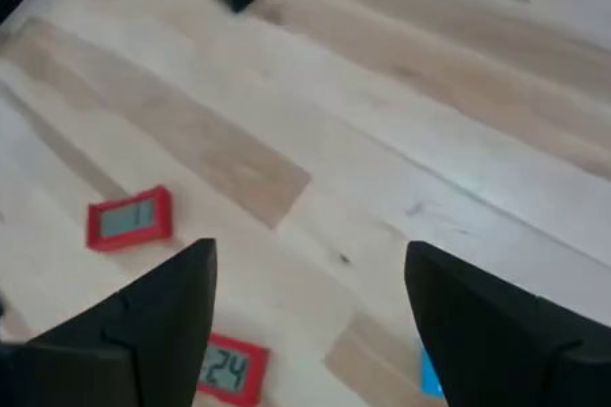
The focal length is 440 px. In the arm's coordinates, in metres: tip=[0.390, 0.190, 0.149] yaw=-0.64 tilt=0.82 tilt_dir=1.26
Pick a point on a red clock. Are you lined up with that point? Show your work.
Red clock: pixel (129, 220)
Where the gripper would land if lowered straight down: (382, 319)
Offset right in the picture ≈ -0.168 m
Offset up in the picture ≈ 0.070 m
Picture right, in the arm's axes = (cos(yaw), sin(yaw)) = (cos(-0.64), sin(-0.64)) = (0.802, -0.597)
Picture up, in the arm's axes = (-sin(yaw), cos(yaw)) = (0.597, 0.802)
Move = offset right × picture right + offset up × picture up = -0.168 × (0.802, -0.597) + 0.070 × (0.597, 0.802) = (-0.093, 0.156) m
Goal = tip + move = (0.390, 0.190) + (-0.093, 0.156) = (0.297, 0.346) m
Length of the move = √((-0.093)² + 0.156²) = 0.182 m
Lined up (within 0.02 m)? 0.182 ≥ 0.02, so no
